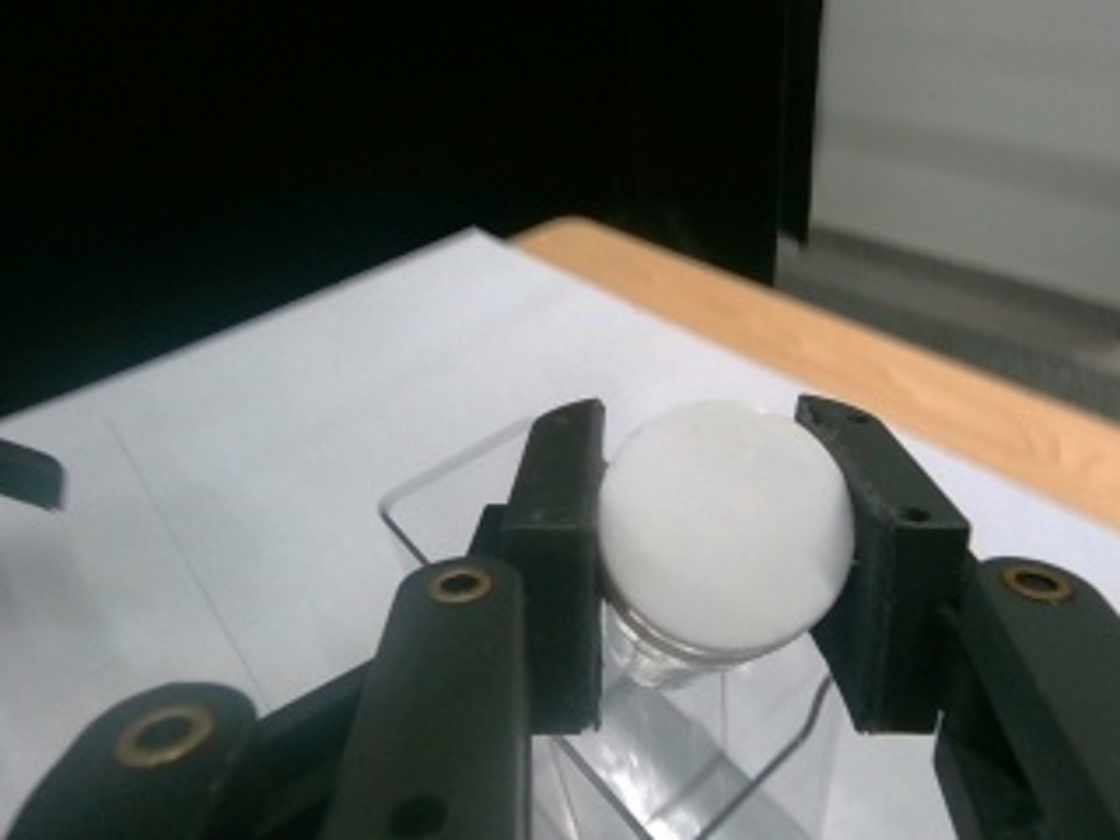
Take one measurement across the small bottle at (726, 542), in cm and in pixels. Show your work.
Actual span ~ 3.0 cm
Edge pixels: (726, 400), (726, 656)
Apparent span = 656 - 400 = 256 px
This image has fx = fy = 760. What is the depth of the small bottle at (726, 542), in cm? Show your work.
Depth = focal length * actual span / apparent span = 760 * 3.0 / 256 = 8.9 cm
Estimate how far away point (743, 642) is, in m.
0.080
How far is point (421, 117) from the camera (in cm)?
108.1
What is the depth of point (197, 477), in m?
0.404
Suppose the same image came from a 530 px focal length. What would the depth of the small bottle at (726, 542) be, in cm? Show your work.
Depth = focal length * actual span / apparent span = 530 * 3.0 / 256 = 6.2 cm
